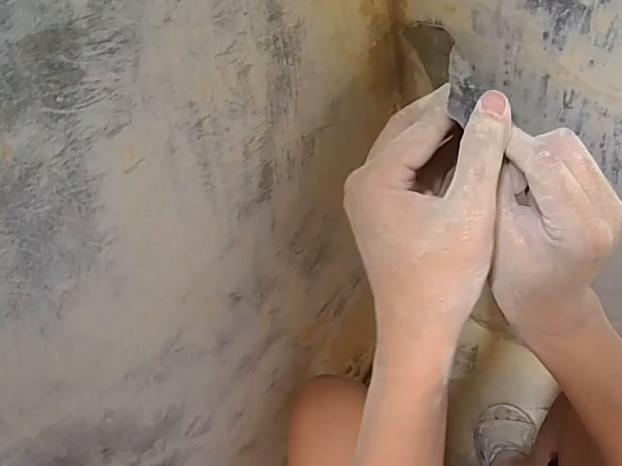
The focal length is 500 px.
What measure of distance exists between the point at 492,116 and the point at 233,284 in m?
0.18

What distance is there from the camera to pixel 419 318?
0.747ft

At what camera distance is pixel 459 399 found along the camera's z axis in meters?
0.85

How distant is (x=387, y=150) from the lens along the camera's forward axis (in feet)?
0.80

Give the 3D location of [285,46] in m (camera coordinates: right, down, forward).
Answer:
(-0.015, -0.090, 0.228)

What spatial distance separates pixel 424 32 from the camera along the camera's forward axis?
281mm

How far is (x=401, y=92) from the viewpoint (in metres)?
0.35

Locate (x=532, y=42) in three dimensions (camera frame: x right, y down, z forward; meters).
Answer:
(0.113, -0.105, 0.232)

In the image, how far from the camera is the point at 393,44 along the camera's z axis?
0.30 meters

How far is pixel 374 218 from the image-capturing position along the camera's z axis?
24.0 cm

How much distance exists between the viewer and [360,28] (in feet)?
0.87

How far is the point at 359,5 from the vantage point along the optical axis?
0.828 feet

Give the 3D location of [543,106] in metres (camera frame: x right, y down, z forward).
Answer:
(0.137, -0.080, 0.269)

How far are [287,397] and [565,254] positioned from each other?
0.37 m

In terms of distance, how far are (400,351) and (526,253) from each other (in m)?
0.08
